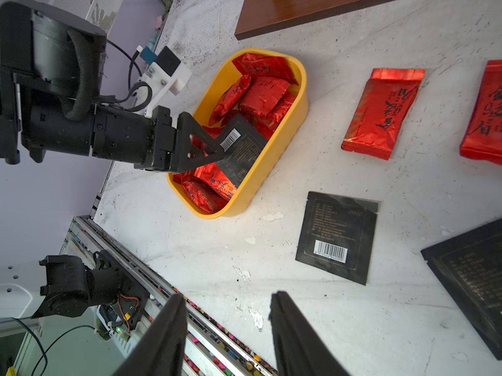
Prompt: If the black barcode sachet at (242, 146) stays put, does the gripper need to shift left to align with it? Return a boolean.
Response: false

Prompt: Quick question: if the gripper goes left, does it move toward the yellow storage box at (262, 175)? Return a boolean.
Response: false

